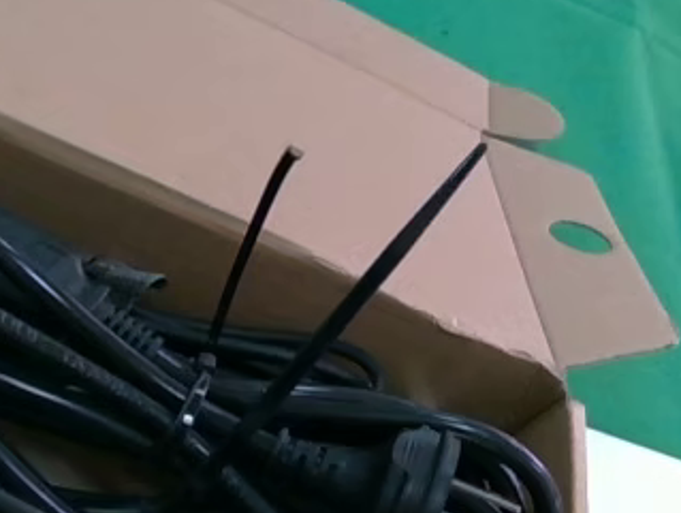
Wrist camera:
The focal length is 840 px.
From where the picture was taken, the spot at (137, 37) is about 11.8 inches away.
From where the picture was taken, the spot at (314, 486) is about 7.3 inches away.
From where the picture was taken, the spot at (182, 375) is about 8.0 inches away.
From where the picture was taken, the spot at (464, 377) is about 10.1 inches away.
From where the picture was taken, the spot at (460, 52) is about 17.5 inches away.
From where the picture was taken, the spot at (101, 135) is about 9.1 inches away.
